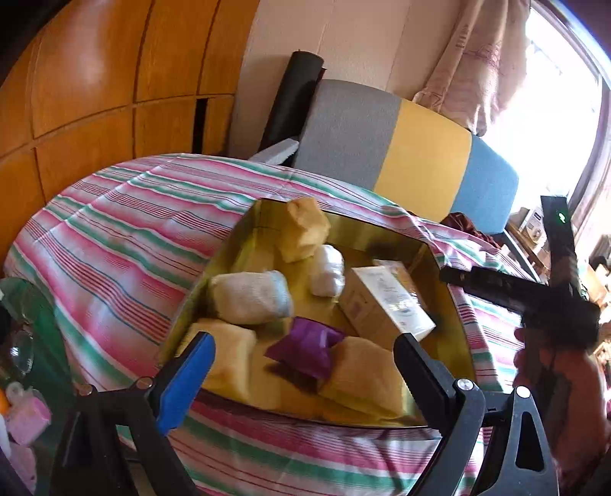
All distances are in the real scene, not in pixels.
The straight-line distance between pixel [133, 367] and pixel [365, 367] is 204 mm.
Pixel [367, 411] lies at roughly 152 mm from the camera.
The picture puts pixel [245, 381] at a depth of 155 mm.
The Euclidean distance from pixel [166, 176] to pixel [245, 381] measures 493 mm.
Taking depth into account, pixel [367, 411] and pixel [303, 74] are 1233 mm apart.
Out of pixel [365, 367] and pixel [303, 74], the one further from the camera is pixel [303, 74].
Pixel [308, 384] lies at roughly 192 mm from the camera.
